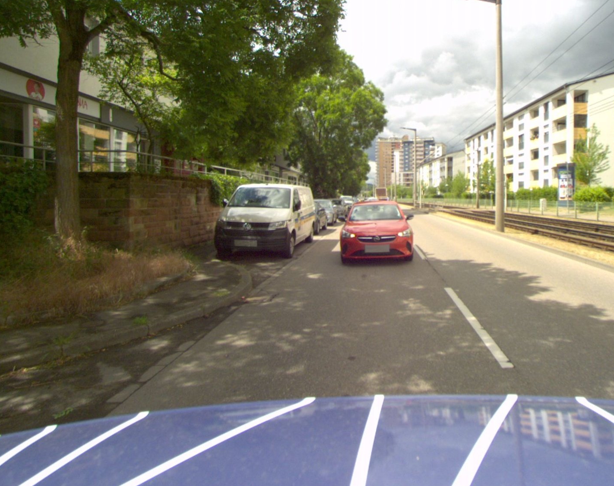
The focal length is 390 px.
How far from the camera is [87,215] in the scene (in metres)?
8.57

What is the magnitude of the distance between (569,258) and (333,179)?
28.6 m

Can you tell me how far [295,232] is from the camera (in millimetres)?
10671

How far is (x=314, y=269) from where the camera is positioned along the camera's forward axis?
9424 millimetres

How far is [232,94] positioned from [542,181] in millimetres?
49642

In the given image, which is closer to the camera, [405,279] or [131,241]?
[405,279]

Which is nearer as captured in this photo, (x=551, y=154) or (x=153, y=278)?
(x=153, y=278)

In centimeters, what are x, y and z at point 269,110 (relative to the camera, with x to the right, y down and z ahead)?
(-59, -227, 677)

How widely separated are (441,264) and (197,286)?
5336 mm

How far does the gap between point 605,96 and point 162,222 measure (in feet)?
151

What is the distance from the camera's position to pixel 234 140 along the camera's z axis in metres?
7.93

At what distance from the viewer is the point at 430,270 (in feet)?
27.5

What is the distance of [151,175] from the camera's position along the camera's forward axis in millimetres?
10571

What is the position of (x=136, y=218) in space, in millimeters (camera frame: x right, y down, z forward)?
(-3323, -552, 8741)

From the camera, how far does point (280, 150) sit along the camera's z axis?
8029 millimetres

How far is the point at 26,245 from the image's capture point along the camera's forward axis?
7979mm

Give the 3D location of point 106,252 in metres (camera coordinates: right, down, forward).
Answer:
(-3.77, 0.12, 8.61)

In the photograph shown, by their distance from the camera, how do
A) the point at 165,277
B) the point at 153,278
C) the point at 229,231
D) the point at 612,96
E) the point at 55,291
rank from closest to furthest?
the point at 55,291 → the point at 153,278 → the point at 165,277 → the point at 229,231 → the point at 612,96

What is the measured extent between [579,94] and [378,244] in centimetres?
4448

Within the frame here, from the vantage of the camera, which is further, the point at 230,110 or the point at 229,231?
the point at 229,231

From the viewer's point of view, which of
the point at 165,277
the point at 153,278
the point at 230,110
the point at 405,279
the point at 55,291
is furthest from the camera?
the point at 405,279

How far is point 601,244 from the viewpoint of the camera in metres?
12.4

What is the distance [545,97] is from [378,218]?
43.8 metres
